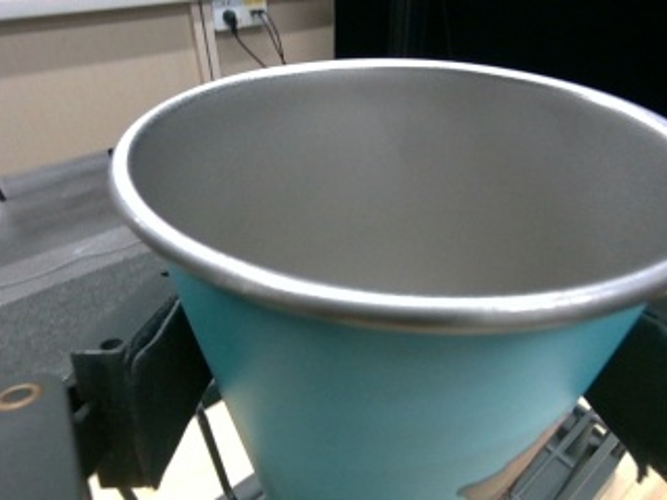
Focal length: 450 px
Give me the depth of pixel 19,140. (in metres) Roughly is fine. 1.24 metres
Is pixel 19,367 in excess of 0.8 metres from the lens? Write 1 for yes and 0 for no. 1
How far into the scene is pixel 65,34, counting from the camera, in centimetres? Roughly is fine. 119 centimetres
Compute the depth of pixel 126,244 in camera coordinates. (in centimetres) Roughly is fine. 156 centimetres
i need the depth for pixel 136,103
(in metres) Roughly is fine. 1.37 metres
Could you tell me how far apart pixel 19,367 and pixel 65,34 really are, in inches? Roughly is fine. 34 inches
